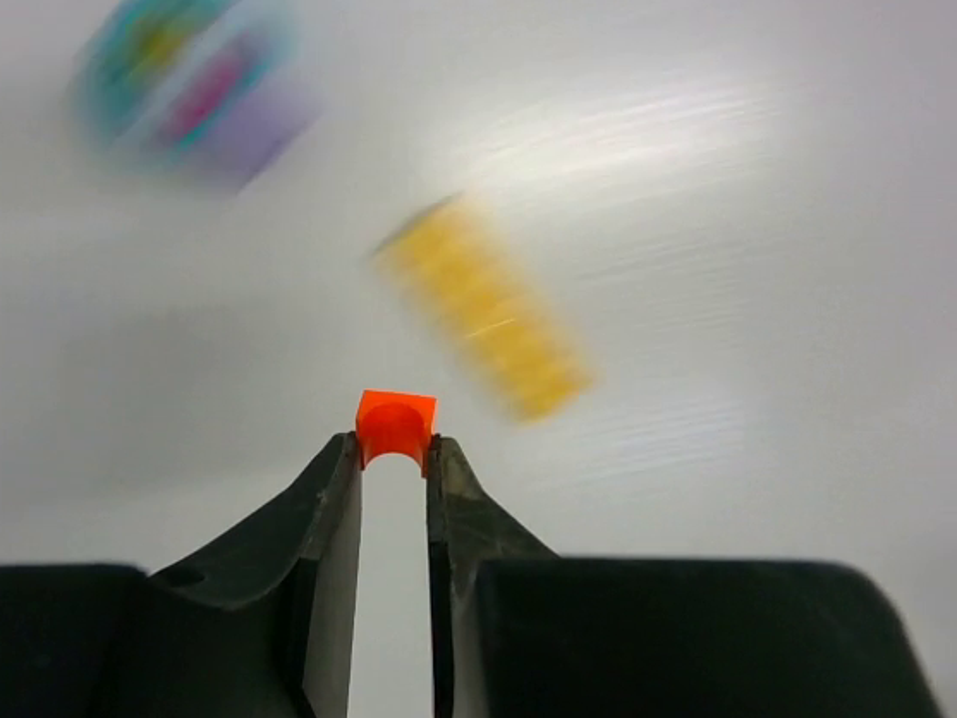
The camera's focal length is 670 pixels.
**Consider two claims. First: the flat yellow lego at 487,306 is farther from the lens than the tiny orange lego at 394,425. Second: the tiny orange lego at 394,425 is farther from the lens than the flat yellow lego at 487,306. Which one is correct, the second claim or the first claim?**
the first claim

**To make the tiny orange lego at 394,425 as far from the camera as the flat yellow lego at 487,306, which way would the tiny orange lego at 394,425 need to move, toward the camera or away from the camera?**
away from the camera

